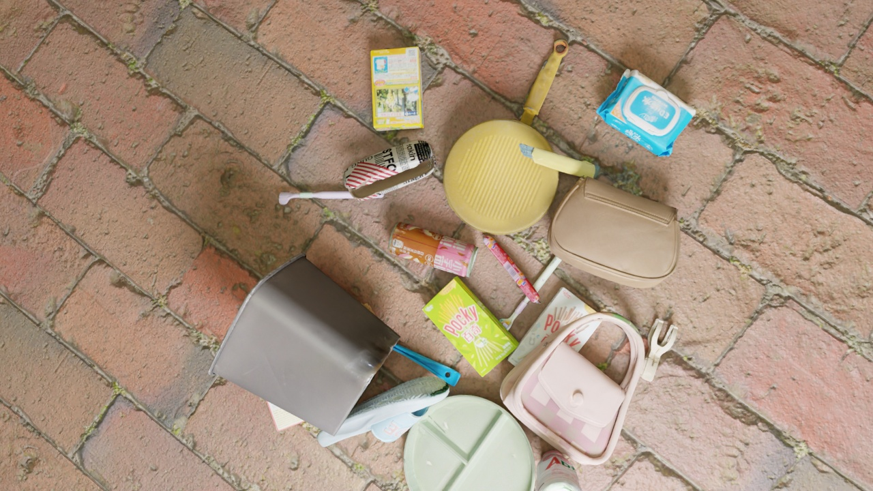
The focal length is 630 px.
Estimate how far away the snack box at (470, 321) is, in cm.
106.1
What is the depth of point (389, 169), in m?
1.055
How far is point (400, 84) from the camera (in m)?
1.085
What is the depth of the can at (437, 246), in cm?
106.9
